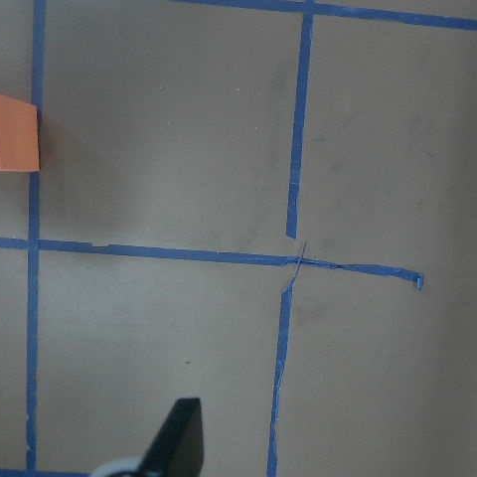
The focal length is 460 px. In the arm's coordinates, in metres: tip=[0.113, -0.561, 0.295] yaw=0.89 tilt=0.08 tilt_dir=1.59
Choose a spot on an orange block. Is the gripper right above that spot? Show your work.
Orange block: pixel (10, 118)
Where the gripper would land: (302, 282)
Error right in the image ~ -0.244 m
Error up in the image ~ 0.151 m
Image right, in the arm's axes = (cos(yaw), sin(yaw)) = (cos(0.89), sin(0.89)) = (0.629, 0.777)
Image up, in the arm's axes = (-sin(yaw), cos(yaw)) = (-0.777, 0.629)
Move = error right * image right + error up * image up = -0.244 * (0.629, 0.777) + 0.151 * (-0.777, 0.629) = (-0.271, -0.095) m
Target = tip + move = (0.113, -0.561) + (-0.271, -0.095) = (-0.158, -0.656) m
Distance to move = sqrt((-0.271)**2 + (-0.095)**2) = 0.287 m
Lined up (within 0.02 m)? 0.287 >= 0.02, so no
